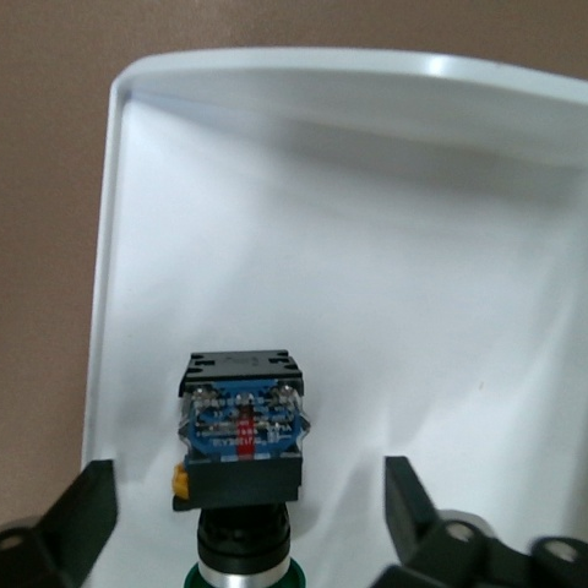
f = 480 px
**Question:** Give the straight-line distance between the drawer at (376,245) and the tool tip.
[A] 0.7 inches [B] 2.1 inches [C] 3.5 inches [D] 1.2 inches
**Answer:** [C] 3.5 inches

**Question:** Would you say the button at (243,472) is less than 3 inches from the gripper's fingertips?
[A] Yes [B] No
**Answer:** [A] Yes

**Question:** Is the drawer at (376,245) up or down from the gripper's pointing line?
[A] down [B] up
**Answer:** [B] up

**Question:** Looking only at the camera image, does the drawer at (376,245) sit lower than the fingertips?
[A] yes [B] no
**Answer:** [B] no

